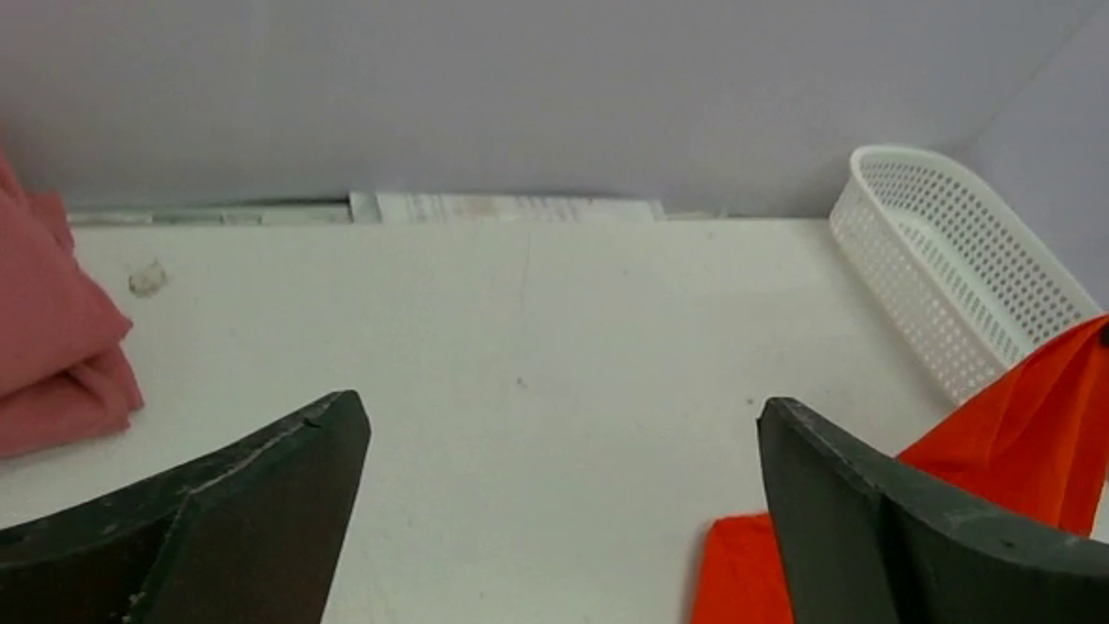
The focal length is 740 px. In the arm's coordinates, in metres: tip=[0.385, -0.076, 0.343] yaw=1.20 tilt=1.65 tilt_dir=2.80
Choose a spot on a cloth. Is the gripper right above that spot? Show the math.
Cloth: at (1031, 443)
Spot straight below the gripper: below the picture
Gap right in the picture: about 0.372 m
Gap up in the picture: about 0.188 m
Picture right, in the arm's axes = (cos(yaw), sin(yaw)) = (cos(1.20), sin(1.20)) = (0.362, 0.932)
Picture up, in the arm's axes = (-sin(yaw), cos(yaw)) = (-0.932, 0.362)
Move = gap right * picture right + gap up * picture up = 0.372 * (0.362, 0.932) + 0.188 * (-0.932, 0.362) = (-0.041, 0.415) m
Target = tip + move = (0.385, -0.076) + (-0.041, 0.415) = (0.344, 0.339) m
Length of the move = sqrt((-0.041)^2 + 0.415^2) = 0.417 m
Lined up (within 0.02 m)? 0.417 >= 0.02, so no
